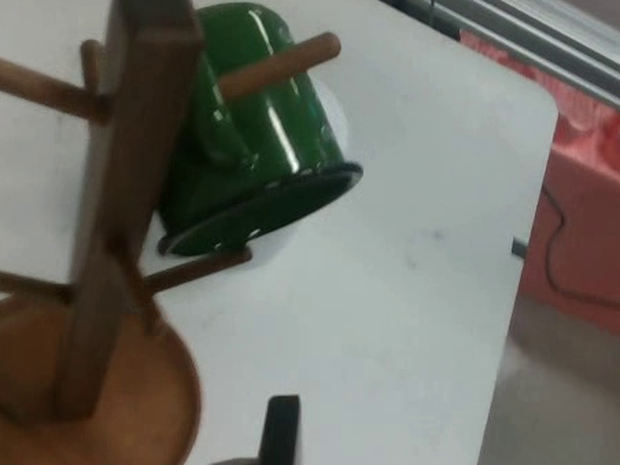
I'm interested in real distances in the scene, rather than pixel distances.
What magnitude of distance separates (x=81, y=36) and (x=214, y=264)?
35.0cm

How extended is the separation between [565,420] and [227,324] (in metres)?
0.865

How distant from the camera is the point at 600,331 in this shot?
4.572 feet

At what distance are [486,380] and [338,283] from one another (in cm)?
13.0

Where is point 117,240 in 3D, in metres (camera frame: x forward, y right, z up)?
(0.335, -0.077, -0.003)

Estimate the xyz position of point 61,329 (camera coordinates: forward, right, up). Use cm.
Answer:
(50.5, -14.9, -5.9)

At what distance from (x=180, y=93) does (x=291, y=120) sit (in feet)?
0.194

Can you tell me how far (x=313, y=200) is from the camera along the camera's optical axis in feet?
1.179

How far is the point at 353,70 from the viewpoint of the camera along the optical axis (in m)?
0.743

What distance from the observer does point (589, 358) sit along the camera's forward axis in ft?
4.420

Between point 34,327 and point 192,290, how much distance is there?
0.355ft

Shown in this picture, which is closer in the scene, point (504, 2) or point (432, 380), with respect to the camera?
point (432, 380)

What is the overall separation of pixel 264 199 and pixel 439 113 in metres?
0.462

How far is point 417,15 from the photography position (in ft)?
3.410

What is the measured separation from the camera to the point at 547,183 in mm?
1201

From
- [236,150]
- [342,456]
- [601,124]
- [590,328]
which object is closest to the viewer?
[236,150]

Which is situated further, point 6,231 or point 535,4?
point 535,4

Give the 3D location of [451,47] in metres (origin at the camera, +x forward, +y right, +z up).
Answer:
(0.806, 0.137, 0.179)

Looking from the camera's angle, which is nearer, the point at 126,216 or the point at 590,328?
the point at 126,216

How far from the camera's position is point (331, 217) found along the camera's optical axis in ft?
2.104

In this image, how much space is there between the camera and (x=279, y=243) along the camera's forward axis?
58.6cm

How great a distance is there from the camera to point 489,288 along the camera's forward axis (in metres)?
0.650

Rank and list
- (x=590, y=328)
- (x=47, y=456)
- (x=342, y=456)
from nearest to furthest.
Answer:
1. (x=47, y=456)
2. (x=342, y=456)
3. (x=590, y=328)
